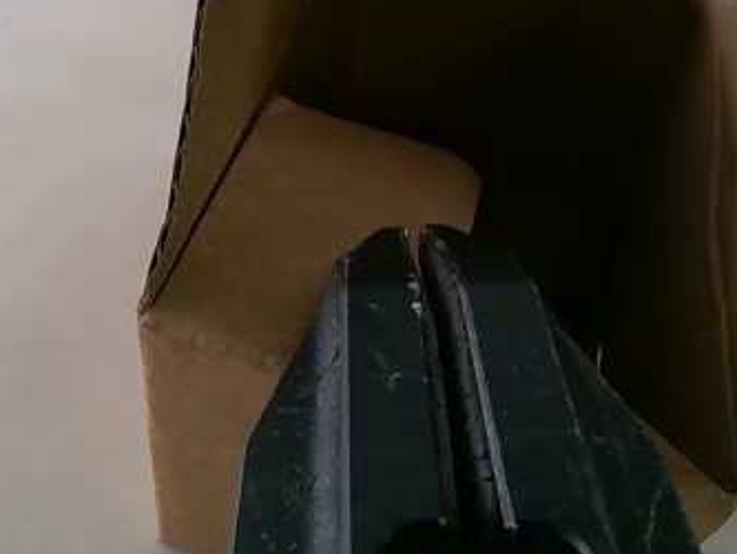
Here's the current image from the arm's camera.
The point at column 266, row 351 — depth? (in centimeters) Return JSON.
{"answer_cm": 9.8}
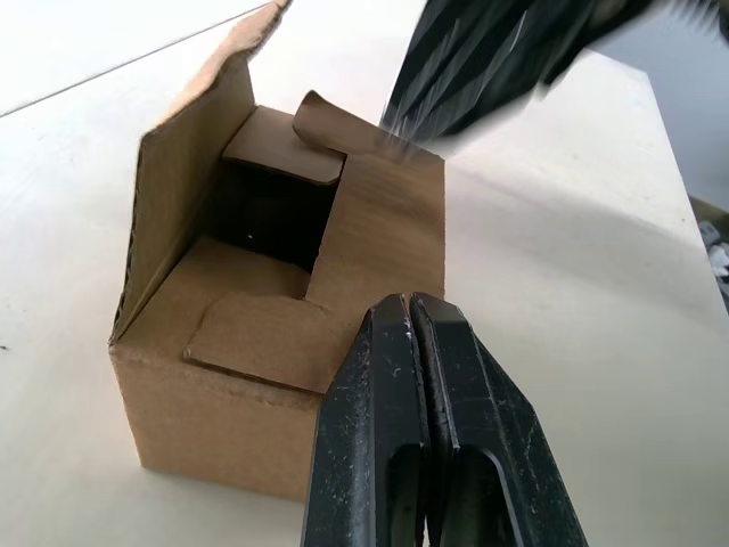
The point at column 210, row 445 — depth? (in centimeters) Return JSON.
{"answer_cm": 10.3}
